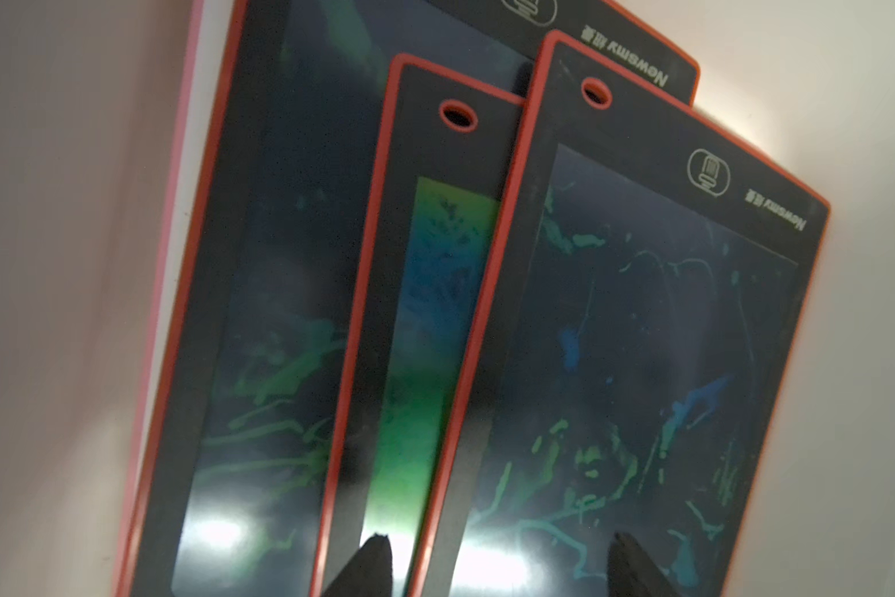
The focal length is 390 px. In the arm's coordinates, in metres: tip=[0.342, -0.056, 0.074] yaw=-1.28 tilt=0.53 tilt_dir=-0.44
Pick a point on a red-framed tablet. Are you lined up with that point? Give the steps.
Red-framed tablet: pixel (660, 235)
Where the gripper would land: (458, 502)
Offset right in the image: about 0.072 m
Offset up in the image: about 0.080 m
Image right, in the arm's axes = (cos(yaw), sin(yaw)) = (cos(-1.28), sin(-1.28)) = (0.287, -0.958)
Image up, in the arm's axes = (-sin(yaw), cos(yaw)) = (0.958, 0.287)
Move = offset right * image right + offset up * image up = 0.072 * (0.287, -0.958) + 0.080 * (0.958, 0.287) = (0.097, -0.046) m
Target = tip + move = (0.342, -0.056) + (0.097, -0.046) = (0.439, -0.102) m
Length of the move = sqrt(0.097^2 + (-0.046)^2) = 0.107 m
Lined up (within 0.02 m)? 0.107 >= 0.02, so no
